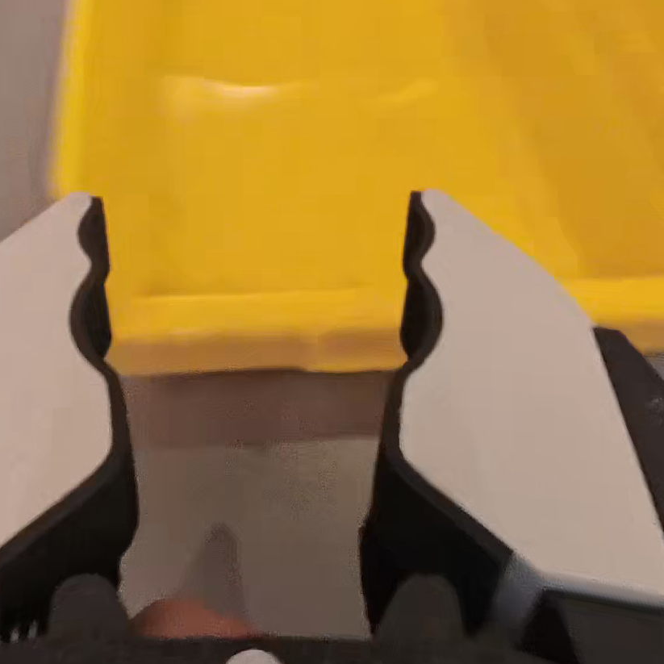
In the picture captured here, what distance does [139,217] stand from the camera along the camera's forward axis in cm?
25.8

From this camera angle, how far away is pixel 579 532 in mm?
71

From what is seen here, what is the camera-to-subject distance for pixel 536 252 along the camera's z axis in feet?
0.945

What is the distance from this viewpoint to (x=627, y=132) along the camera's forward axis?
0.839 ft

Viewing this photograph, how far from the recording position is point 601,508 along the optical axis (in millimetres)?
73

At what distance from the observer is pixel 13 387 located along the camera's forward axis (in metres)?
0.078

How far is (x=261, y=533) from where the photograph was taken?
0.720 feet

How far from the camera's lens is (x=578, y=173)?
0.932ft

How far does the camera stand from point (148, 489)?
0.721 ft
